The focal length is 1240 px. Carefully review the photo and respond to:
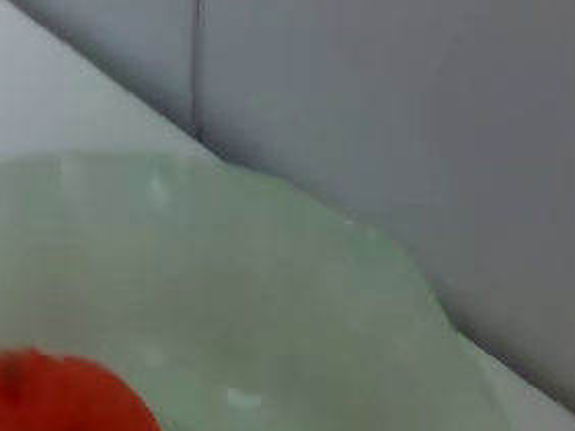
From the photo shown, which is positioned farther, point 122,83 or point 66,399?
point 122,83

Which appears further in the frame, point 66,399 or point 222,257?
point 222,257

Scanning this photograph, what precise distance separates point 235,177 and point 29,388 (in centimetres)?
11.9

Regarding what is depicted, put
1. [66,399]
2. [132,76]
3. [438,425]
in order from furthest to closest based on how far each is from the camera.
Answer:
[132,76]
[438,425]
[66,399]

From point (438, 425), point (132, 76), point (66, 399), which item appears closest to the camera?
point (66, 399)

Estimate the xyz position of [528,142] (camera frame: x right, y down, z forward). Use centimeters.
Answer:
(7.3, -2.2, 38.6)

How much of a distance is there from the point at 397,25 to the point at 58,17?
0.192 m

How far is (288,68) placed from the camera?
17.66 inches

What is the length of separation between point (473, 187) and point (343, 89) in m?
0.057

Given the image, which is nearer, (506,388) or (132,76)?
(506,388)

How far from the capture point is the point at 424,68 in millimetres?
402

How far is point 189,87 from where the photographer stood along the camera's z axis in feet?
1.628

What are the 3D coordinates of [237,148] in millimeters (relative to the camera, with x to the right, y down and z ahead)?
(-20, -26, 493)

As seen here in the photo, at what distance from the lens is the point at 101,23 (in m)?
0.519

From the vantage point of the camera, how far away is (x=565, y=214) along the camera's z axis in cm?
39.0

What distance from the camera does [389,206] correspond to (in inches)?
17.52

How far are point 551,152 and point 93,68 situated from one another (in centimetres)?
21.3

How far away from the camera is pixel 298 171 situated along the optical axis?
47.3cm

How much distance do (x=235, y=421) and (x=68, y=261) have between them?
75 millimetres

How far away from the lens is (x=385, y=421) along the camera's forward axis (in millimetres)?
383

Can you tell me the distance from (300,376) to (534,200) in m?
0.092

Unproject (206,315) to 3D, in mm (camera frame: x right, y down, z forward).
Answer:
(-27, 33, 410)

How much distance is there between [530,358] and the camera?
43.1 cm
